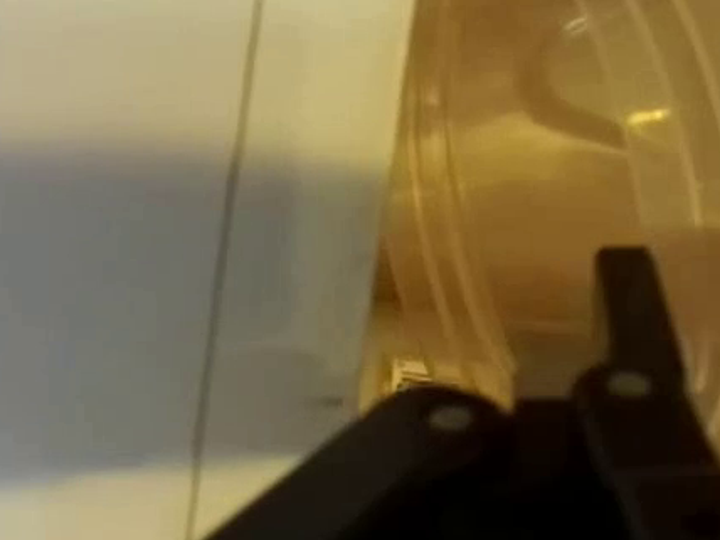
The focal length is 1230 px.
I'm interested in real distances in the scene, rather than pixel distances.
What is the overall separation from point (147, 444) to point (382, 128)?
0.048 metres

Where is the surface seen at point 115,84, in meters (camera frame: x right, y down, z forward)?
(-0.028, -0.022, 0.148)

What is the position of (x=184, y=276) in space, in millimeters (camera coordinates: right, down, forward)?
(-21, 1, 153)

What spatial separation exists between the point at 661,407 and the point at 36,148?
0.078 metres

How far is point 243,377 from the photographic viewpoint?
0.510ft

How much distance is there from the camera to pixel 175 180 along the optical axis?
0.493 ft

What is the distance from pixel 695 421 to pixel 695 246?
39 mm

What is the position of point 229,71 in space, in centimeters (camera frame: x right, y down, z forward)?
(-1.5, -2.4, 14.8)

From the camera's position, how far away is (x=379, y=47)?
0.149m

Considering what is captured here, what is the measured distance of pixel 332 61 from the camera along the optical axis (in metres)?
0.149

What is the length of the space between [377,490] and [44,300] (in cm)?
6.1

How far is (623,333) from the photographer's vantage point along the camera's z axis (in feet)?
0.456

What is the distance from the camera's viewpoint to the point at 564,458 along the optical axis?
0.122m

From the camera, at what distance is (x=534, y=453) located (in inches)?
4.80

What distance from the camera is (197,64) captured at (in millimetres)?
148

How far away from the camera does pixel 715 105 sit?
14.7 centimetres
